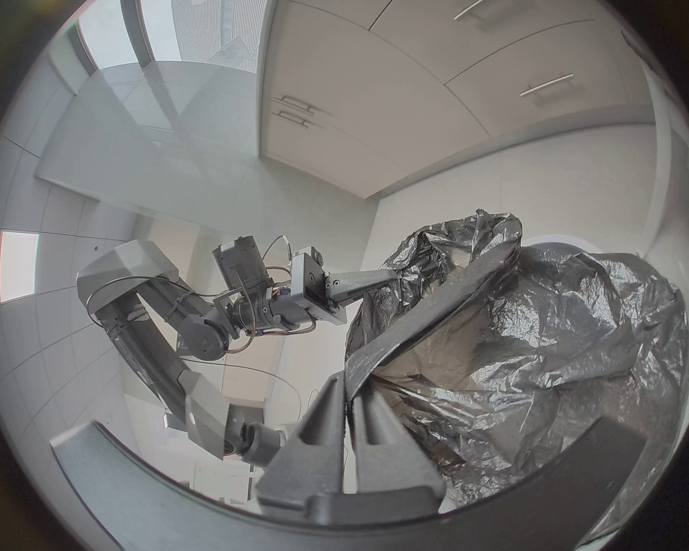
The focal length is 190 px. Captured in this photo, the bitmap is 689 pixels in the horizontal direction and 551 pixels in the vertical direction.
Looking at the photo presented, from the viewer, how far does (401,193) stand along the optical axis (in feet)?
3.127

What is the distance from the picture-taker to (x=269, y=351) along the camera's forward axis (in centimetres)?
240.3

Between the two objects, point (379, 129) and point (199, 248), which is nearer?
point (379, 129)

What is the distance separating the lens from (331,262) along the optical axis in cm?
105.3

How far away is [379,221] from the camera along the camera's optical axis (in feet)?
3.576

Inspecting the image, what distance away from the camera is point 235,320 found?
233mm

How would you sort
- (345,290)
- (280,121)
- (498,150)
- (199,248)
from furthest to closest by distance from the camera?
(199,248) > (280,121) > (498,150) > (345,290)

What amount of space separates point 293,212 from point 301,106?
525mm

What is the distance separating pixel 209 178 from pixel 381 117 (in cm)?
83.5

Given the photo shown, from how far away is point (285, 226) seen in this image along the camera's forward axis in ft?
3.048

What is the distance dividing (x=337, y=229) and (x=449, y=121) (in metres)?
0.756

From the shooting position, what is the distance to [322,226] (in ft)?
3.317

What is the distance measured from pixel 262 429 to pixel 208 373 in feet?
10.496

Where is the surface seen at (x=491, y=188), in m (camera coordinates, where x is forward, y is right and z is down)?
(0.481, 0.479, -0.288)

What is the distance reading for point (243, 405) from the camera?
266.7cm

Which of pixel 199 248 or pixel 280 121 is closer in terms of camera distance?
pixel 280 121

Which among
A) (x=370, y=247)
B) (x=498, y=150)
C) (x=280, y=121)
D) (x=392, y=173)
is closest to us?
(x=498, y=150)

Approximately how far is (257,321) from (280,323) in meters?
0.037

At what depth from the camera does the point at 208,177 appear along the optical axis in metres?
0.737

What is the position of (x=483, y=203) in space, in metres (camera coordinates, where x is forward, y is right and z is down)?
(0.503, 0.454, -0.238)

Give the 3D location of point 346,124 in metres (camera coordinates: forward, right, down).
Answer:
(0.545, 0.003, -0.532)

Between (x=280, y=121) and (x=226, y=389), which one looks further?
(x=226, y=389)

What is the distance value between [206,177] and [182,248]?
1.873m
